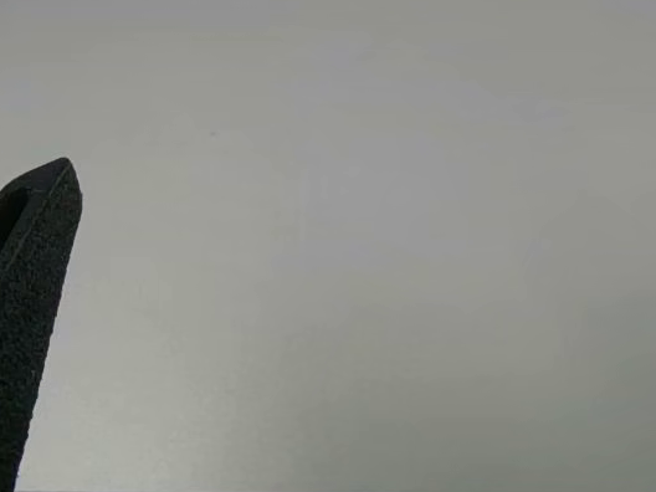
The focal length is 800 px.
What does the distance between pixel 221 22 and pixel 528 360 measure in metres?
0.228

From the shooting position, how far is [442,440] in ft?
0.824

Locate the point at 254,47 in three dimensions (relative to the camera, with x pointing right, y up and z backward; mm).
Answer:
(-35, 95, -382)

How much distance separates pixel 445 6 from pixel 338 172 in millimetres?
125

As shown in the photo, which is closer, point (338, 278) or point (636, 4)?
point (338, 278)

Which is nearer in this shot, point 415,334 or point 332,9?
point 415,334

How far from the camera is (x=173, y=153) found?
336 mm

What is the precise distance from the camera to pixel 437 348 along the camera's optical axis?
0.891ft

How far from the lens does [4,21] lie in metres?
0.402

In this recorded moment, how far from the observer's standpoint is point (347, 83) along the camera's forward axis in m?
0.360

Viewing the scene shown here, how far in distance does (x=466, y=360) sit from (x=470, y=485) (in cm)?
4.2

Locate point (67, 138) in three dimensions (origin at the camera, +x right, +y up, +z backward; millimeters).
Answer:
(-112, 47, -345)

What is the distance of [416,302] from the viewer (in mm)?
283

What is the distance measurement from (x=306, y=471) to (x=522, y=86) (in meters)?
0.200

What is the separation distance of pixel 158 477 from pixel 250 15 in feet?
0.780

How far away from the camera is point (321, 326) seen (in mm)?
279

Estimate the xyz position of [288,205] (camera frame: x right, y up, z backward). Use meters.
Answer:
(-0.015, 0.016, -0.315)

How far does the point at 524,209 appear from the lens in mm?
309

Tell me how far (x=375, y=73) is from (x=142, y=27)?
0.121m

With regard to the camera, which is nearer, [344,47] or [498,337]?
[498,337]

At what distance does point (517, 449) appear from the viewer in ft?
0.814
